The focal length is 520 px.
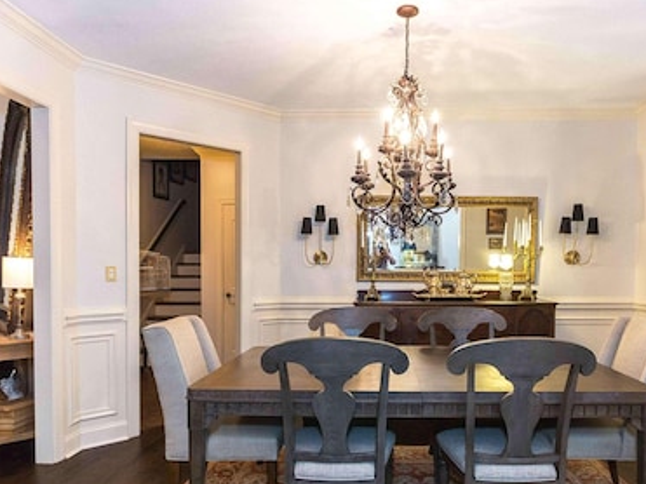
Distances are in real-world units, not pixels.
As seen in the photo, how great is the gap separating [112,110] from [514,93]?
2.98 m

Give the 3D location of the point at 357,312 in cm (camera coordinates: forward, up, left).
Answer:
(324, -44, -22)

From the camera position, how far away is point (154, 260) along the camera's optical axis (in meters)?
6.24

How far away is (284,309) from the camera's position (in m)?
4.59

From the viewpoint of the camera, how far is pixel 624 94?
3.99 meters

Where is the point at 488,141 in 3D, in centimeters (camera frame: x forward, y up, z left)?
(448, 88, -146)

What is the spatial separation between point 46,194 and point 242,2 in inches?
68.7

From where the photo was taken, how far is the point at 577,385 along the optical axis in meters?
2.12

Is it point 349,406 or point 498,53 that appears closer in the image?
point 349,406

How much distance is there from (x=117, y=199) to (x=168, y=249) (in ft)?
12.9

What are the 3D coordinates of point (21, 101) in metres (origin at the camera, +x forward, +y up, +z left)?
(3.25, 0.83, 1.78)

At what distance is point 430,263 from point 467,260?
0.32 meters

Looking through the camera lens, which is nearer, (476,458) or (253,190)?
(476,458)

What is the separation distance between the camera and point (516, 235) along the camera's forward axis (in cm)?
444

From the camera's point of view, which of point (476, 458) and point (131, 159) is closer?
point (476, 458)

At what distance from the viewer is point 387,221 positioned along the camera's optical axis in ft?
9.90

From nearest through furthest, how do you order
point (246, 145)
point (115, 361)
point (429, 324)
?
point (429, 324)
point (115, 361)
point (246, 145)

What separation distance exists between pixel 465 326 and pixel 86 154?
108 inches

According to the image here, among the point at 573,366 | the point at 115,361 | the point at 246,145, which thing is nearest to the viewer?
the point at 573,366

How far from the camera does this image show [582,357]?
1.83 metres

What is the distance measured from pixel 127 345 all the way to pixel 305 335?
4.73 ft

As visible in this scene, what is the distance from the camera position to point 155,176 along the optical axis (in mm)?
7304

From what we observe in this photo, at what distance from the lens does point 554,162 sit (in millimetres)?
4418
